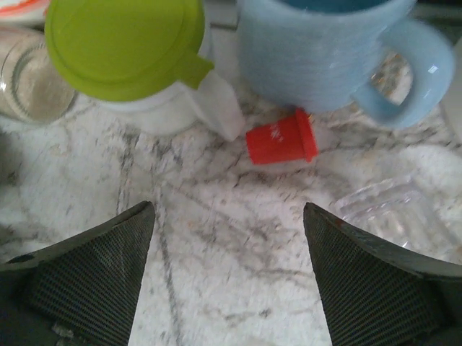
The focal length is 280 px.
> Where the white container at column 165, row 108 is the reference, is the pale blue mug at column 325, row 50 right or left of it in the photo?
right
> Say whether the white container at column 165, row 108 appears up or down from the pale blue mug at column 325, row 50 in the image.
down
